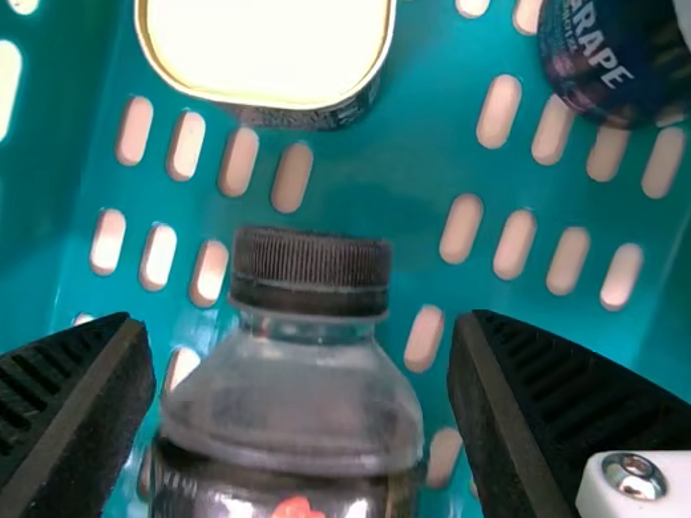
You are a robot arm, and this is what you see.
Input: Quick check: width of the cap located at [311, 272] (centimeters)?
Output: 1.8 centimeters
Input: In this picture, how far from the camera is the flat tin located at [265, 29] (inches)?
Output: 4.4 inches
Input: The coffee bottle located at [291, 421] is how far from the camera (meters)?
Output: 0.109 meters
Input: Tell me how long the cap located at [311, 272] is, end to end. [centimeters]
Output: 3.7 centimeters
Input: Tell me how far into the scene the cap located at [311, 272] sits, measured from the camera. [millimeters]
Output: 112 millimeters
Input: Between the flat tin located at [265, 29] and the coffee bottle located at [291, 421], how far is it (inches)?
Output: 3.3 inches
